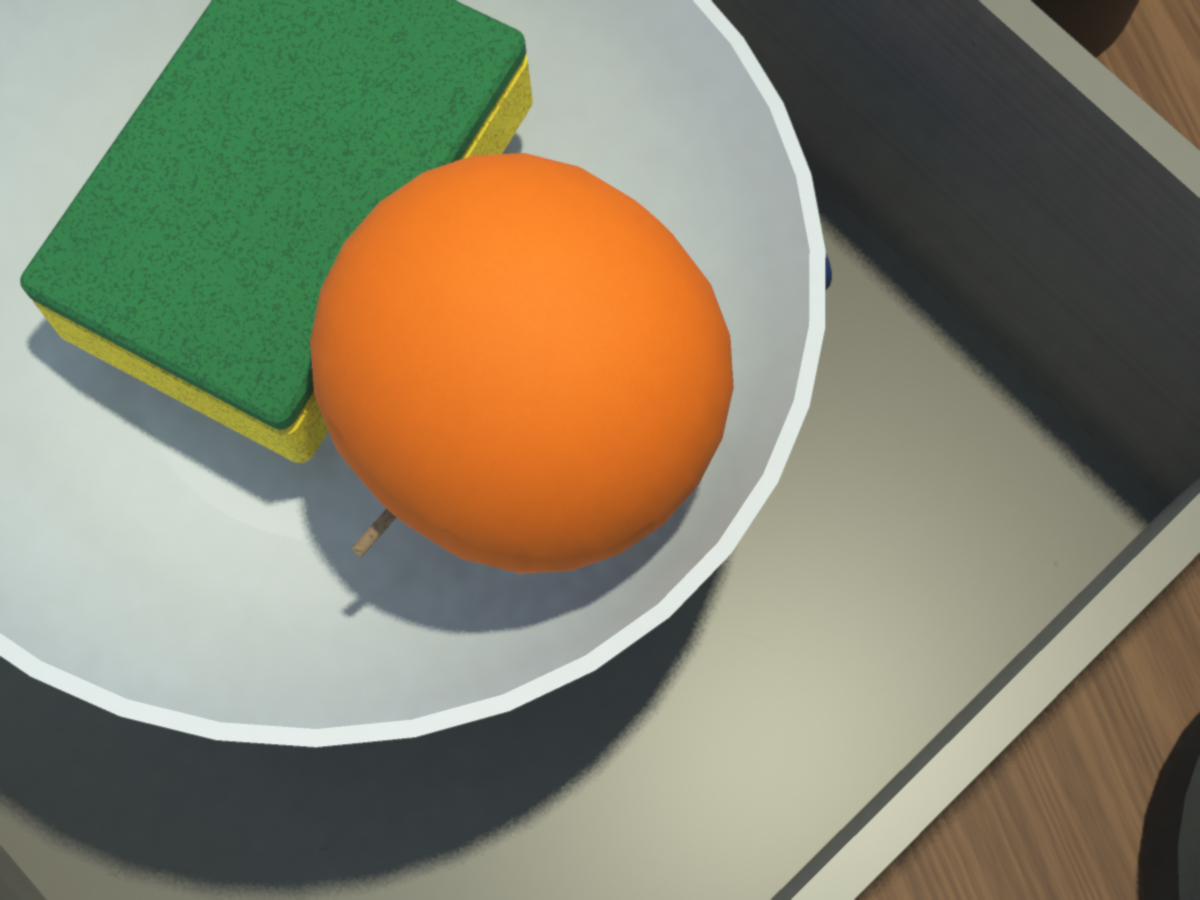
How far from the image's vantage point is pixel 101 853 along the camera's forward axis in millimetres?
426

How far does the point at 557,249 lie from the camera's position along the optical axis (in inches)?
12.21

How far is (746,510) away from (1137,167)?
0.10 metres

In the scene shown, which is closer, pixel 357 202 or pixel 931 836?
pixel 357 202

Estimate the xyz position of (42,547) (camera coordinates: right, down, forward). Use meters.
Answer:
(-0.105, 0.018, 0.363)

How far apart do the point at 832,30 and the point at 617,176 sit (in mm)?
56

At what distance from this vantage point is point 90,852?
0.43 metres

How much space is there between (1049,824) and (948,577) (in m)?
0.06

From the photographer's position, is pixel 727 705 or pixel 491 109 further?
pixel 727 705

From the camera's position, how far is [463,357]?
0.31m

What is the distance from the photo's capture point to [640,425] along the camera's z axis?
31.3cm

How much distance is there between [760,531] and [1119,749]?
0.311ft

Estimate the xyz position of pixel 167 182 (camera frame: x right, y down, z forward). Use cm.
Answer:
(-8.2, -5.1, 36.5)

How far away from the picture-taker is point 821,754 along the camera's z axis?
433 millimetres

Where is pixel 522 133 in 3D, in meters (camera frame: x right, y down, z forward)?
(-0.017, -0.068, 0.415)

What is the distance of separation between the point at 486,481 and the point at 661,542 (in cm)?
6.0

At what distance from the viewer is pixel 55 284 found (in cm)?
35.9

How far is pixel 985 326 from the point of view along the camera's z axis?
1.498 ft

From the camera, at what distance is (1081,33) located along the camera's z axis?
46.4cm

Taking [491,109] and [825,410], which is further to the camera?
[825,410]

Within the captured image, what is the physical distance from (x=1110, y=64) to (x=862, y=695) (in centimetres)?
17.5
